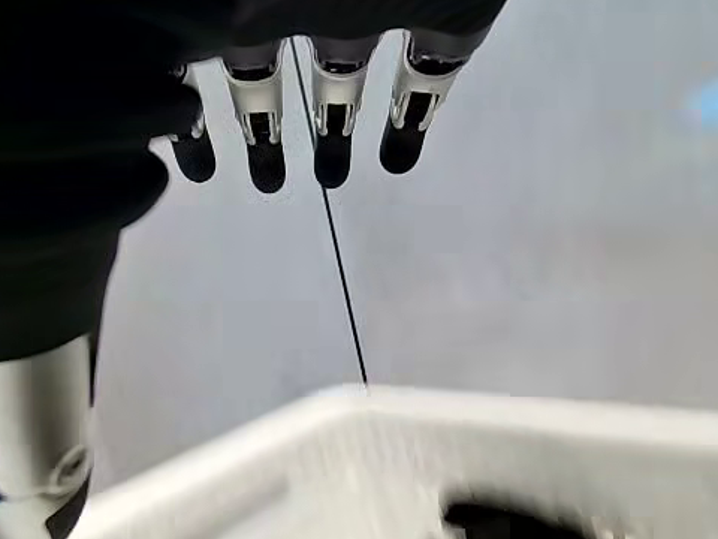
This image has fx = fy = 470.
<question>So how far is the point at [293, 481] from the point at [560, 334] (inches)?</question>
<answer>11.3 inches</answer>
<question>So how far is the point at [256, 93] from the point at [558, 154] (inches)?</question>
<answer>14.4 inches</answer>
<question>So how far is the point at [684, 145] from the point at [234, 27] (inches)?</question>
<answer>16.8 inches</answer>
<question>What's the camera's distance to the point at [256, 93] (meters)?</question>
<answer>0.155 meters</answer>
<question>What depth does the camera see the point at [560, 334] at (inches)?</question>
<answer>18.1 inches</answer>
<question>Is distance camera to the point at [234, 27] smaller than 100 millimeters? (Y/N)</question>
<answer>Y</answer>
